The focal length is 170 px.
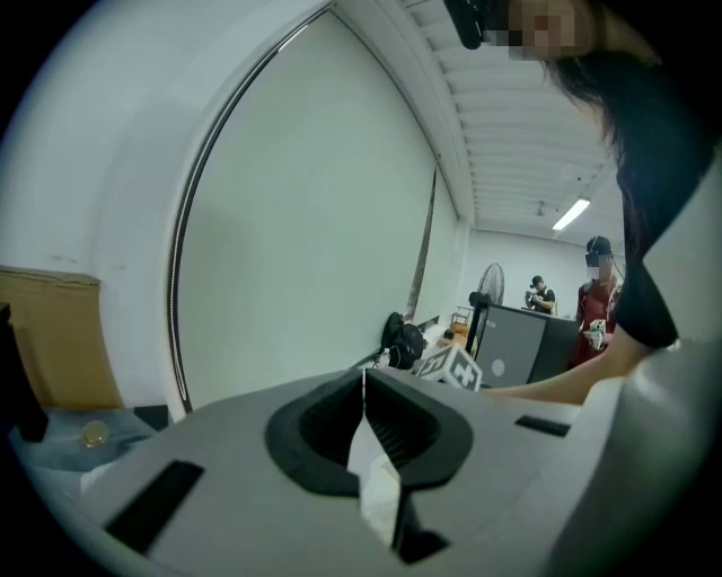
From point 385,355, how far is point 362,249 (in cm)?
70.4

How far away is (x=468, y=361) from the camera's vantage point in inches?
8.01

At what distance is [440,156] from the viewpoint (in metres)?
1.455

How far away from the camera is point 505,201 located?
211.5 centimetres

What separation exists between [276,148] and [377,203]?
570mm

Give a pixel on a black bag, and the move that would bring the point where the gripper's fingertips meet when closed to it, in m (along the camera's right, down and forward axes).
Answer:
[403,339], offset (0.321, 0.366, 1.167)

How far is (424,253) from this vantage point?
1.601 m

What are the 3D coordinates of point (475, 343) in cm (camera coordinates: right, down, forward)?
(77.0, 38.4, 98.9)

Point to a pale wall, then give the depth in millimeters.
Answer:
(316, 225), 586 millimeters

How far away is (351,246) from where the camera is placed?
75.6 centimetres

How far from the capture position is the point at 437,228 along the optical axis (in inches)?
71.00

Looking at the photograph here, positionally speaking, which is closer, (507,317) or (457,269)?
(507,317)

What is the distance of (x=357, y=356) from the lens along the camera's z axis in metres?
0.978

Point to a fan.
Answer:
[491,278]

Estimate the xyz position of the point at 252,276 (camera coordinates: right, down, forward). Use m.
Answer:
(-0.312, -0.028, 0.436)

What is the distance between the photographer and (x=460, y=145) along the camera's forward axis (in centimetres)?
138.8

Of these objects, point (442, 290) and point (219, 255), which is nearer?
point (219, 255)

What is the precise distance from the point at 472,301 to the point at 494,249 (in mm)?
2335

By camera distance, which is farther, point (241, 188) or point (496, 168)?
point (496, 168)

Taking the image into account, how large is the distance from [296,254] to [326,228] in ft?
0.538
